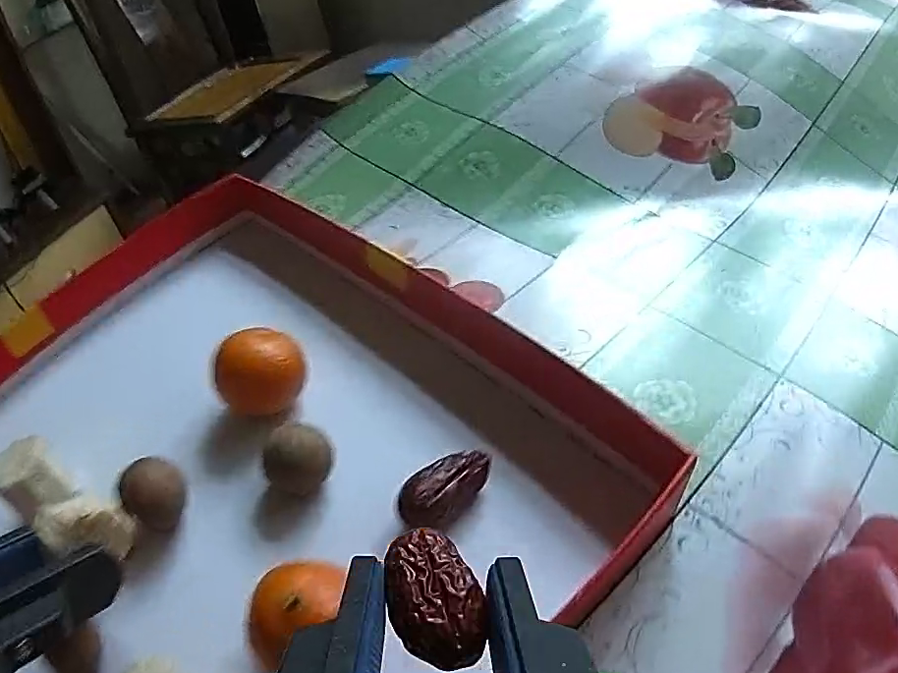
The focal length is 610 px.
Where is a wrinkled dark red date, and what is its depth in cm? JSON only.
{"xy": [437, 611], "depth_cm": 11.0}
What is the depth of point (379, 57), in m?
1.27
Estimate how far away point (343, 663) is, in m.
0.09
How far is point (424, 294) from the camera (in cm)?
21.8
